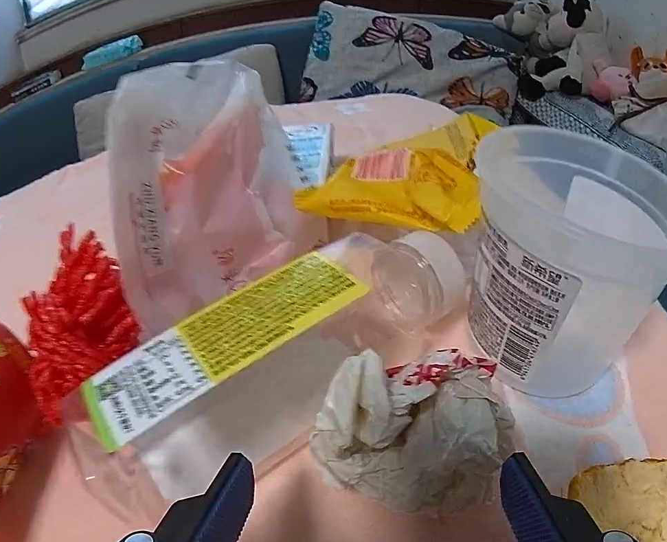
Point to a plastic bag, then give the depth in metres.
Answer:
(196,185), 0.167 metres

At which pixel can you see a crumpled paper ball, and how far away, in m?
(415,440), 0.116 m

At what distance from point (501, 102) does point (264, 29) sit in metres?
0.688

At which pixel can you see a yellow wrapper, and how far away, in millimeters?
(402,185), 205 millimeters

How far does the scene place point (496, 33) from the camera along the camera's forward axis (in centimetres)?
110.5

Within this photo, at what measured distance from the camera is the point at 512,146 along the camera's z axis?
0.156m

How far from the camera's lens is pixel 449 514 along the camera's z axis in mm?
121

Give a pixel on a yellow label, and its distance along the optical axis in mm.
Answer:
[237,336], 130 mm

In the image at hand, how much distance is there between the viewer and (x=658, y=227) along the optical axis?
13.6 centimetres

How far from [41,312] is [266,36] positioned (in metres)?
1.140

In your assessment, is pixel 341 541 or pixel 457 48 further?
pixel 457 48

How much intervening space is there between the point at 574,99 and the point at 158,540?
1.246m

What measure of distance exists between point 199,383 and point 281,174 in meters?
0.122

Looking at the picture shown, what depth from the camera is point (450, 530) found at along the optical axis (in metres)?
0.122

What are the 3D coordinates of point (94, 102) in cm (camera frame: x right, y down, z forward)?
(-66.8, -50.0, 98.6)

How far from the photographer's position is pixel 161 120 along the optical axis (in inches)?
6.25

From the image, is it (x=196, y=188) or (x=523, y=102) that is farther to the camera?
(x=523, y=102)

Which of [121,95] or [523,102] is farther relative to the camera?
[523,102]

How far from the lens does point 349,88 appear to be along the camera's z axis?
1.014m

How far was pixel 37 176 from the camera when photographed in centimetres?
104.0

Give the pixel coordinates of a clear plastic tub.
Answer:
(568,267)

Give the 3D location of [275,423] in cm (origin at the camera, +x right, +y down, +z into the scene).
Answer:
(-2.5, 6.1, 16.3)
